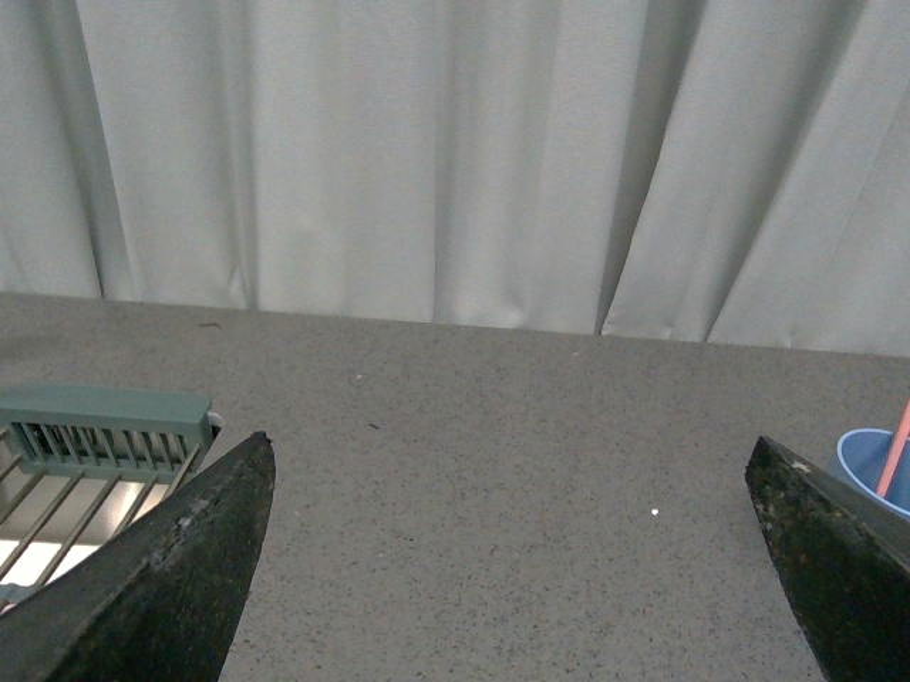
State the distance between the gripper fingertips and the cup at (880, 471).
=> 0.421 meters
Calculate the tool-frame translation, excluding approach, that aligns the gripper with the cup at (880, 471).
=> right 0.293 meters, down 0.203 meters
